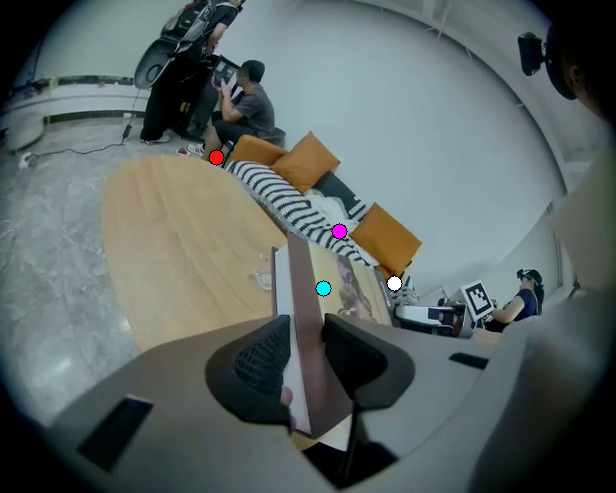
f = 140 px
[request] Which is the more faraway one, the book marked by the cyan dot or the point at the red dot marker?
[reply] point at the red dot marker
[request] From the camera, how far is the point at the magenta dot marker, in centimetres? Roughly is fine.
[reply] 111
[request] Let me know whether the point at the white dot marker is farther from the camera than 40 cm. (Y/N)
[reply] Y
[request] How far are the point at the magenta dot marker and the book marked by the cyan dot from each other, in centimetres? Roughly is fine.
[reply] 102
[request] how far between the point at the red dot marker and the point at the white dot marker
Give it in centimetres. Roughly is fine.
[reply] 229
